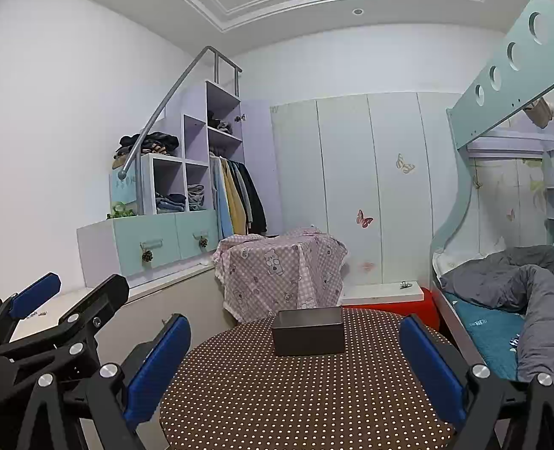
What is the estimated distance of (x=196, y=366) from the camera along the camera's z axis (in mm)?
455

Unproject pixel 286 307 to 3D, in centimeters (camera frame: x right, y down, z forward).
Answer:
(4.3, 40.3, 124.9)

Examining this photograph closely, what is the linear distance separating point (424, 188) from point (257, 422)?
5.848 ft

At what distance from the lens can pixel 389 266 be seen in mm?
1756

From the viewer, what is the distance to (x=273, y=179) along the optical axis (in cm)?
194.6

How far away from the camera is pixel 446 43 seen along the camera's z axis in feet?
4.703

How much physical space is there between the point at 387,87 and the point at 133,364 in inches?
82.99

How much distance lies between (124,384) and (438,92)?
216.6 centimetres

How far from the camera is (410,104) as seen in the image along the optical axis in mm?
1604

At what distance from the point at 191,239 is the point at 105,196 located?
0.546 metres

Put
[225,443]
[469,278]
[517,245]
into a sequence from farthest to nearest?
[517,245]
[469,278]
[225,443]

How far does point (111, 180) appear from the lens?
1215 mm

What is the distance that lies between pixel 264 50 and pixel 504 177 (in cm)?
220.0

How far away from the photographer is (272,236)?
6.352 feet

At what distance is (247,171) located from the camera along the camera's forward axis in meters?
1.874

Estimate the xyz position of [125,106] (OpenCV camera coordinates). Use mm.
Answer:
(-928, -730, 1307)

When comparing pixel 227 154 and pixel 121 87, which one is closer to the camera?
pixel 121 87

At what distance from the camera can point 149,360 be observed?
76 mm

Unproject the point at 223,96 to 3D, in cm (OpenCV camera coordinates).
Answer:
(-40.3, -94.7, 176.4)

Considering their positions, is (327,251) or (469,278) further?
(327,251)

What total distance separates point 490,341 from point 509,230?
119.7 cm

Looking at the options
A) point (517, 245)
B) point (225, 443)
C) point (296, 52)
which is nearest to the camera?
point (225, 443)

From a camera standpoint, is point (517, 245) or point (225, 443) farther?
point (517, 245)
